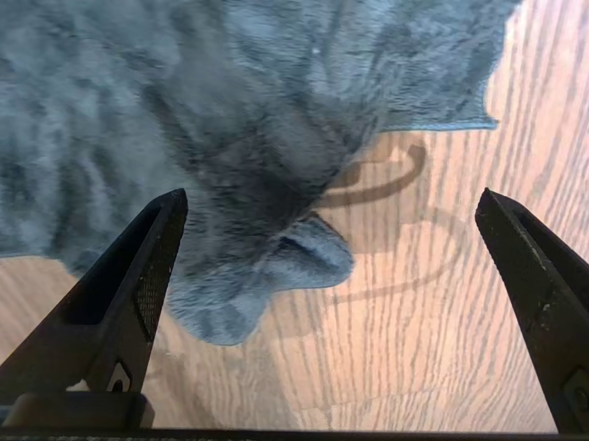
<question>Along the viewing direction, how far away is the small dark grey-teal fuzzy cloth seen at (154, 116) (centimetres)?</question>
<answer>around 15.1 centimetres</answer>
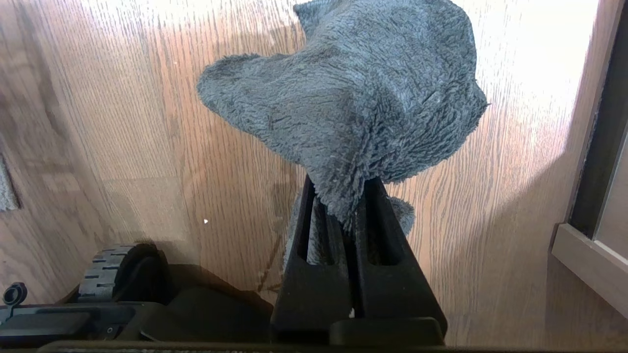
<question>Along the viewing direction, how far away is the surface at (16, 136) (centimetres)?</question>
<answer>around 48.3 centimetres</answer>
